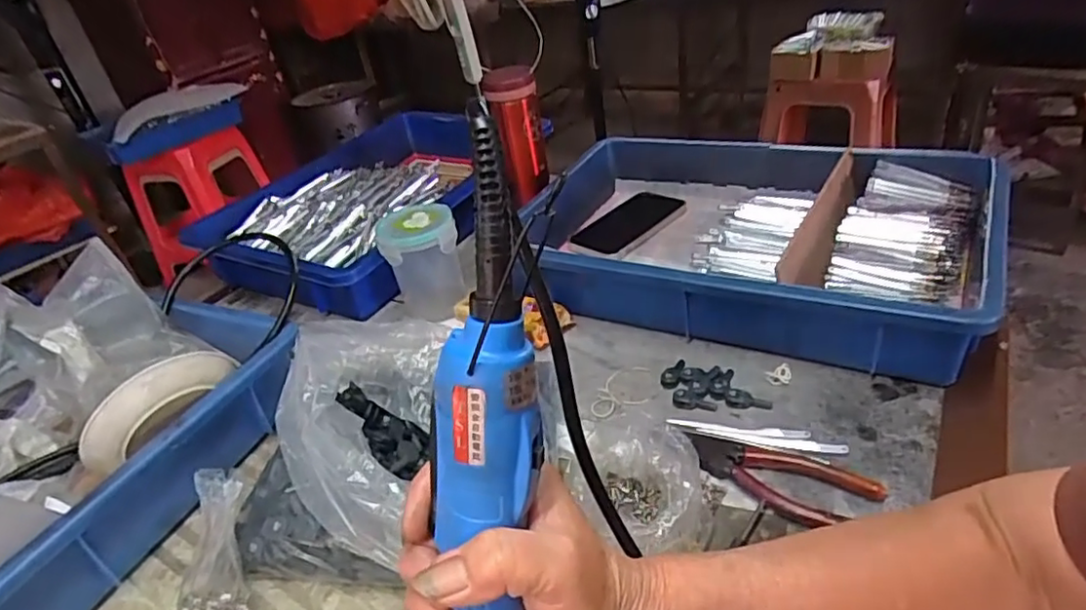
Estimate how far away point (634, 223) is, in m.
0.750
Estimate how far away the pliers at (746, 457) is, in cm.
42.4
